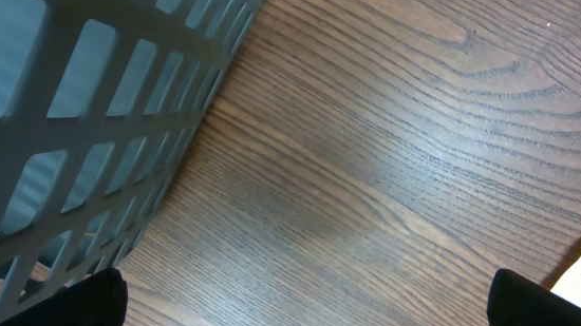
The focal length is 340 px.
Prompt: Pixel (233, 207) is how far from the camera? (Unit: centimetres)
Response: About 26 cm.

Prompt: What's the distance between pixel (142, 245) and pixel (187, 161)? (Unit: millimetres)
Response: About 80 mm.

